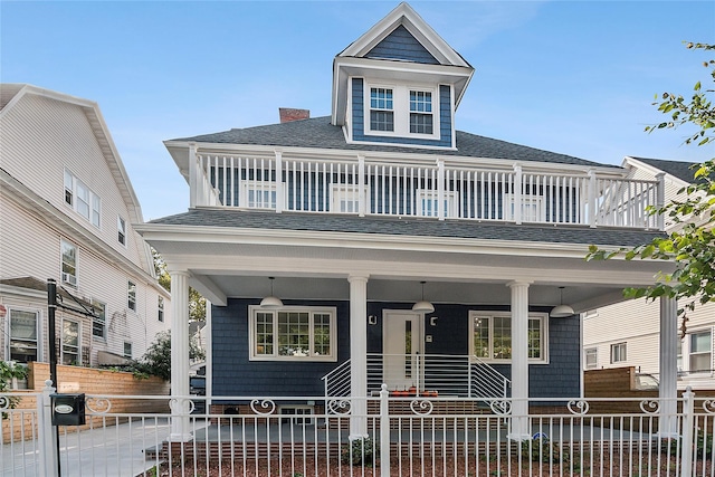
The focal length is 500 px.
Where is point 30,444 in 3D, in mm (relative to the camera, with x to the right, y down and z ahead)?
(-6326, 3979, 9703)

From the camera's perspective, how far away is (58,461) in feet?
16.5

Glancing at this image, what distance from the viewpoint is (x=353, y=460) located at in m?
7.12

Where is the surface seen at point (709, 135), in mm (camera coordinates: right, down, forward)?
(2829, -825, 4023)

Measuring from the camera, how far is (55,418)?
484cm

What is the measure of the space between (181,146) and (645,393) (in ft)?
39.9

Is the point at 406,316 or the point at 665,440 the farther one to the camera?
the point at 406,316

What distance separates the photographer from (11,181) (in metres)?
11.5

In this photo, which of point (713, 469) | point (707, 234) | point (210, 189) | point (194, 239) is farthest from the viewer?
point (210, 189)

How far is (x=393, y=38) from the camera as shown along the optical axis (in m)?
11.9

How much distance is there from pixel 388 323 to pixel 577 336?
15.8 ft

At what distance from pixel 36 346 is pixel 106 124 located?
8.06m

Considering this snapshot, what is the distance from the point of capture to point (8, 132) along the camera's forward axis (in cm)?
1220

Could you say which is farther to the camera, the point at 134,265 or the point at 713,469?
the point at 134,265

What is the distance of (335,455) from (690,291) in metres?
5.49

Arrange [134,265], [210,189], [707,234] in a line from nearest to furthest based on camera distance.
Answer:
1. [707,234]
2. [210,189]
3. [134,265]

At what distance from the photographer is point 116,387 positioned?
1441cm

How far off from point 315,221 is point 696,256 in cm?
536

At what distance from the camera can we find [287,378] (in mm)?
11570

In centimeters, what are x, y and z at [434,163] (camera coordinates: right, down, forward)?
(166, -162, 1085)

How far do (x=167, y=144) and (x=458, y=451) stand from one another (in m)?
7.69

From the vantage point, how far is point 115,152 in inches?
706

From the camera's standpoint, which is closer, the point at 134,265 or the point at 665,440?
the point at 665,440
